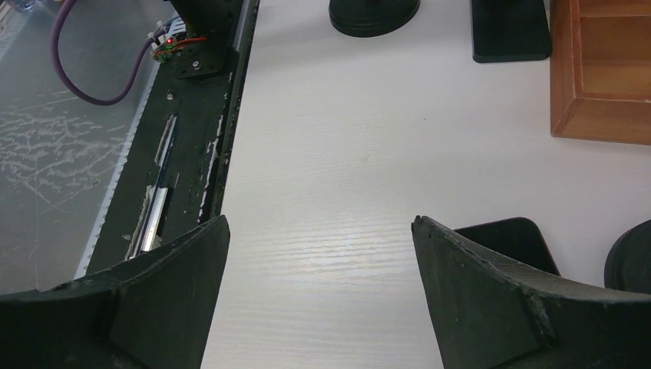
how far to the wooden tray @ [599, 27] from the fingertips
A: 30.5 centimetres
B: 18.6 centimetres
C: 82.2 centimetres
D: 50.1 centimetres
A: 30.5 centimetres
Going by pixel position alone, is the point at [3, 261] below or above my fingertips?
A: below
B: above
A: below
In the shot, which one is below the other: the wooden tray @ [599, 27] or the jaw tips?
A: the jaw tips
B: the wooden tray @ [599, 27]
A: the jaw tips
